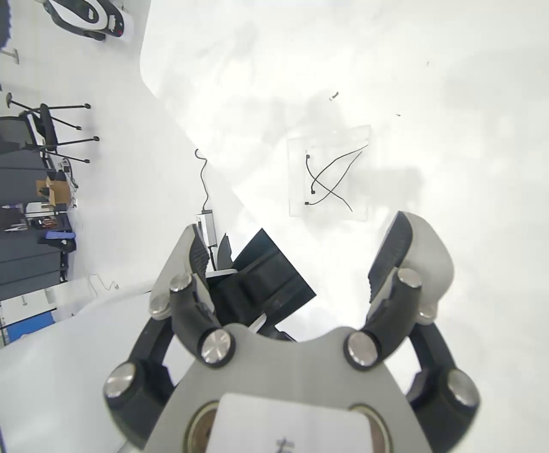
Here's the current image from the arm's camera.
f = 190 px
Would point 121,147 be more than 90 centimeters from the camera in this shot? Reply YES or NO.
YES
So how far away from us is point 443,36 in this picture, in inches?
6.8 inches
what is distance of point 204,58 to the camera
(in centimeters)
33.7 centimeters
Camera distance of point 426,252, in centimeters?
7.5 centimeters
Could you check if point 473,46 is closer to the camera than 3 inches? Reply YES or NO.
NO
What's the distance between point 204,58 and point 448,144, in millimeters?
398 millimeters
